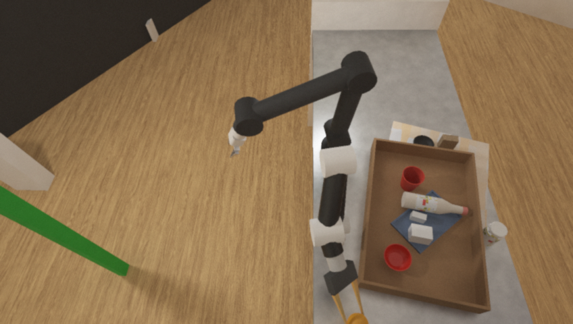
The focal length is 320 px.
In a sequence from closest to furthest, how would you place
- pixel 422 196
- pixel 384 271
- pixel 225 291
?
1. pixel 384 271
2. pixel 422 196
3. pixel 225 291

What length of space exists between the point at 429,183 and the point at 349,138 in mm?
382

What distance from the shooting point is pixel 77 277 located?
2.050m

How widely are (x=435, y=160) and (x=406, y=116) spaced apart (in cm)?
26.0

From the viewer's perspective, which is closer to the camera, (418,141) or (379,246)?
(379,246)

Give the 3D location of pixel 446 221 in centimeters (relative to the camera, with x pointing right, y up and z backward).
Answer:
(60.8, -22.5, -123.0)

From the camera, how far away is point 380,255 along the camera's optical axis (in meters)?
1.171

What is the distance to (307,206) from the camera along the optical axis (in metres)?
2.260

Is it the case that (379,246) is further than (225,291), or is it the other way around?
(225,291)

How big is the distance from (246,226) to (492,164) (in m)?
1.857

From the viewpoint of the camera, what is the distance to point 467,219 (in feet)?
4.051

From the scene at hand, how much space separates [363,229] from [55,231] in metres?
1.344

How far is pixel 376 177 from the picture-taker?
134.4 cm

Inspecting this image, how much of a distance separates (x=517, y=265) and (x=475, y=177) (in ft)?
3.879

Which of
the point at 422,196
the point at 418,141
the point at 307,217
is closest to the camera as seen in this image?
the point at 422,196

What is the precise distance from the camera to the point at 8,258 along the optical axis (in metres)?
2.131

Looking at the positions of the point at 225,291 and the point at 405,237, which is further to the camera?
the point at 225,291

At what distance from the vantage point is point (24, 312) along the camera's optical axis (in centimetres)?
194.8

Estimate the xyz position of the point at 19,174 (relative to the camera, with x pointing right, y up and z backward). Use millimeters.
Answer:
(-1812, -85, -2198)

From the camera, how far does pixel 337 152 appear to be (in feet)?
2.870

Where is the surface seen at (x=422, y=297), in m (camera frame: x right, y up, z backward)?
(0.439, -0.436, -1.042)

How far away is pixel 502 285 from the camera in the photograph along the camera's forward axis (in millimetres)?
1106

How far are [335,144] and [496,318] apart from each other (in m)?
0.800
